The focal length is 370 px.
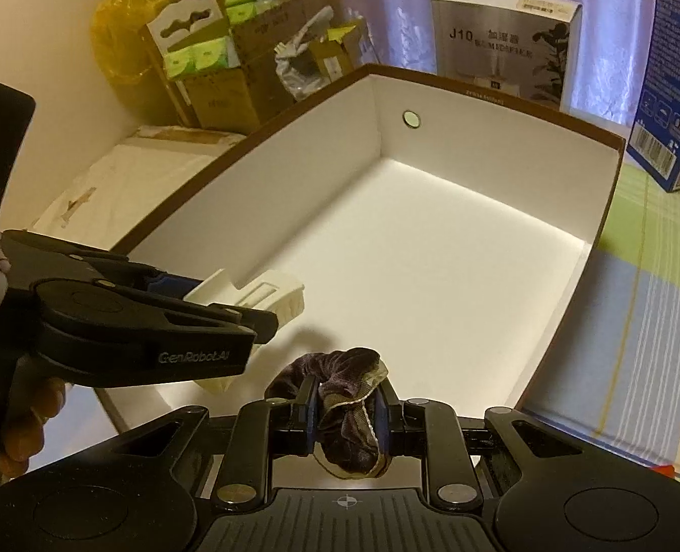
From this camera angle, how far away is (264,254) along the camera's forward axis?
337 mm

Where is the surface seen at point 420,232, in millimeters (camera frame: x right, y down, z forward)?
(72, -39, 330)

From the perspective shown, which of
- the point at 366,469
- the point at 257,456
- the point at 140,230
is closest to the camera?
the point at 257,456

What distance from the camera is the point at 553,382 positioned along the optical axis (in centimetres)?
22.7

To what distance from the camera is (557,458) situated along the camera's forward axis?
59 mm

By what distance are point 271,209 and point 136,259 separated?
12.5 cm

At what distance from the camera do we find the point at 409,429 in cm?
9.0

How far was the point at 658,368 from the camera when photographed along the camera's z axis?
0.208 metres

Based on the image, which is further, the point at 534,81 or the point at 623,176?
the point at 623,176

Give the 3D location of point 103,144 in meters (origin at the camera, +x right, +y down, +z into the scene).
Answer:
(-0.971, -0.555, 1.264)

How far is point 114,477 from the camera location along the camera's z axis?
53 millimetres

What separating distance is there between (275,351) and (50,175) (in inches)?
57.18

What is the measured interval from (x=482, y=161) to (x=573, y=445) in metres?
0.301

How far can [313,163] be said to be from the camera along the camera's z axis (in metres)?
0.332

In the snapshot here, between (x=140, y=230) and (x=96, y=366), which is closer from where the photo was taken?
(x=96, y=366)

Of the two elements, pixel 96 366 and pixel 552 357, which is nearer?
pixel 96 366

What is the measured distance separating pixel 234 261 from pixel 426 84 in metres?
0.229

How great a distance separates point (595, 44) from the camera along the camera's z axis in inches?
34.26

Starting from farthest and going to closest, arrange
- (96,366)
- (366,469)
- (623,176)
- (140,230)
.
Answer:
1. (623,176)
2. (140,230)
3. (366,469)
4. (96,366)

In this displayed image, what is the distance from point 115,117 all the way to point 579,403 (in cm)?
167.4

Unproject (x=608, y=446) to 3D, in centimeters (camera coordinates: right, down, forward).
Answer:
(18.3, 11.4, 18.9)

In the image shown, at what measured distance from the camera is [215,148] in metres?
1.057

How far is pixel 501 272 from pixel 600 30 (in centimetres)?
121.2
